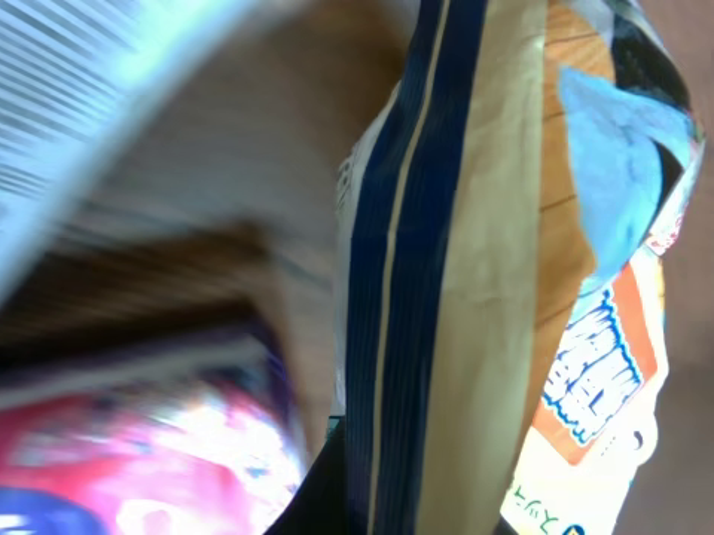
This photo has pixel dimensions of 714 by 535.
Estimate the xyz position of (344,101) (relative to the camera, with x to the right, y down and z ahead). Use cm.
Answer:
(-0.4, -5.3, 15.4)

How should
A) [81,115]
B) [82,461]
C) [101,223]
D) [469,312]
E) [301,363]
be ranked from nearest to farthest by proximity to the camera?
[469,312]
[81,115]
[82,461]
[101,223]
[301,363]

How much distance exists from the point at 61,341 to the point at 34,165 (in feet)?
0.278

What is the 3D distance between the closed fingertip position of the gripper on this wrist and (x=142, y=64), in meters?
0.102

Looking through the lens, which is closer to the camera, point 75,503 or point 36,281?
point 75,503

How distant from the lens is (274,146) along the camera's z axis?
15.8cm

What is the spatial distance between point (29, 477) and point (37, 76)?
0.108m

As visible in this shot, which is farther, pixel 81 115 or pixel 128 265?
pixel 128 265

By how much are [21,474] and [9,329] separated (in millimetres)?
58

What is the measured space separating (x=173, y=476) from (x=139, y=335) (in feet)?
0.194

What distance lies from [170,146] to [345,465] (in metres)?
0.119

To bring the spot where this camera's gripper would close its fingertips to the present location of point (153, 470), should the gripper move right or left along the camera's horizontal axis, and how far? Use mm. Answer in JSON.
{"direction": "left", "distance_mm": 64}

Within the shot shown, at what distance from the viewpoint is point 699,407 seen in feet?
0.966

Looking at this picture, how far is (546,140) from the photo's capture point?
6.1 cm

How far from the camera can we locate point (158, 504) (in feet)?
0.490

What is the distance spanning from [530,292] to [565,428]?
43mm

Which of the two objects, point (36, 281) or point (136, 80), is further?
point (36, 281)

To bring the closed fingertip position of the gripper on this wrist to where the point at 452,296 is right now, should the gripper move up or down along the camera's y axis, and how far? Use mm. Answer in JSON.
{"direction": "up", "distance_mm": 31}

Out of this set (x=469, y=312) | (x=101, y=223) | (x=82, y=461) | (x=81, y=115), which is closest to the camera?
(x=469, y=312)

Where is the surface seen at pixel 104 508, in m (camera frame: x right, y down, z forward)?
(-0.075, 0.072, 0.146)

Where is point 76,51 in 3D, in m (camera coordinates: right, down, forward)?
(-0.061, -0.047, 0.108)

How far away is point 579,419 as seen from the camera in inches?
3.41

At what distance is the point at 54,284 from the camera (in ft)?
0.551

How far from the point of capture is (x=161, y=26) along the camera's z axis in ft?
0.376

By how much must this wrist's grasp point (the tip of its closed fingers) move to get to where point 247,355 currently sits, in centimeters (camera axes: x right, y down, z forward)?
(-3.9, -0.5, 6.4)

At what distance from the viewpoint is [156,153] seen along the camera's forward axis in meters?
0.152

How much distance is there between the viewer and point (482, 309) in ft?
0.185
